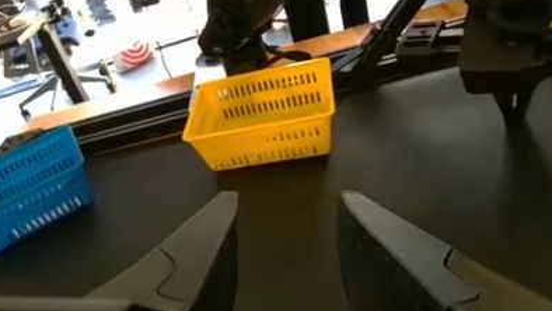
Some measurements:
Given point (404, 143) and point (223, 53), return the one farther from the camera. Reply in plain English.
I think point (223, 53).
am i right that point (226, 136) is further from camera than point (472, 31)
Yes.
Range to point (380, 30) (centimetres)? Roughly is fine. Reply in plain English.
54 centimeters or so.
